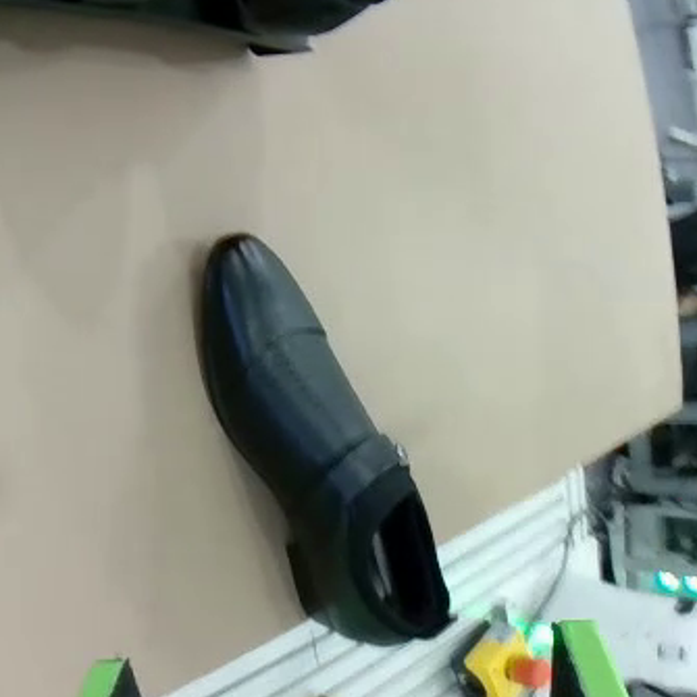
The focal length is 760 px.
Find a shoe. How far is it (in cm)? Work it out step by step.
Pixel: (363, 554)
Opposite edges: (221, 240), (404, 641)
Span in pixels = √((404 − 221)² + (641 − 240)²) = 441 px
Actual span ≈ 26.6 cm
Depth = focal length × actual span / span in pixels = 760 × 26.6 / 441 = 45.8 cm
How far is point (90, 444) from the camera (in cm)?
39.9
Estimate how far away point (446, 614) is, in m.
0.486
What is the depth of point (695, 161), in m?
3.305
